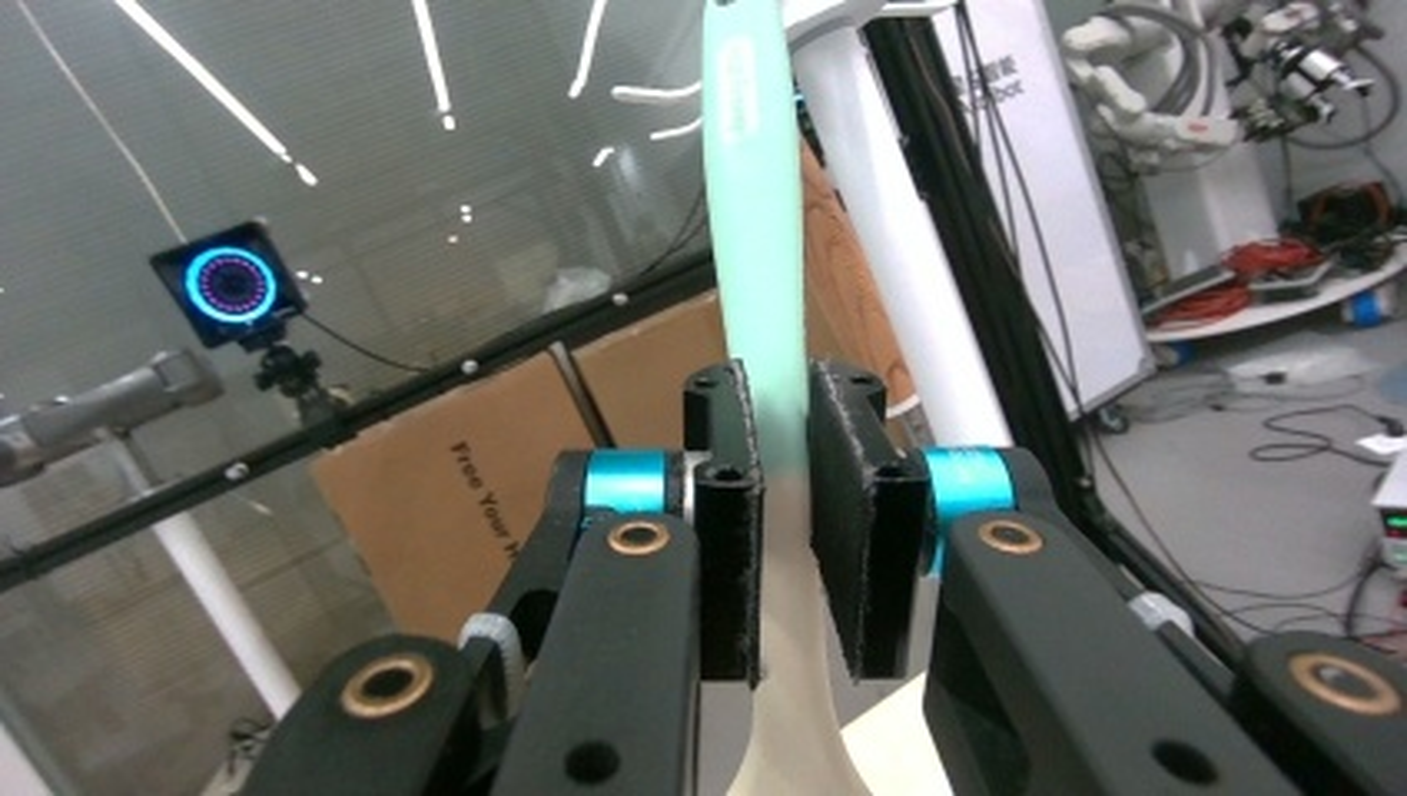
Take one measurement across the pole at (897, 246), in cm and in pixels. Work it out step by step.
Actual size ≈ 1.9 cm
Endpoints: (869, 257), (934, 232)
Apparent size = √((934 − 869)² + (257 − 232)²) = 70 px
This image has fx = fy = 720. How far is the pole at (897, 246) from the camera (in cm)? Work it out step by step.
Depth = focal length × actual size ÷ apparent size = 720 × 1.9 ÷ 70 = 19.5 cm
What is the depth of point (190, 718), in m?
2.41
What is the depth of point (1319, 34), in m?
2.27
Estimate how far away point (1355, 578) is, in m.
1.32
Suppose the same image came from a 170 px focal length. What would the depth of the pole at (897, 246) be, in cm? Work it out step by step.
Depth = focal length × actual size ÷ apparent size = 170 × 1.9 ÷ 70 = 4.6 cm
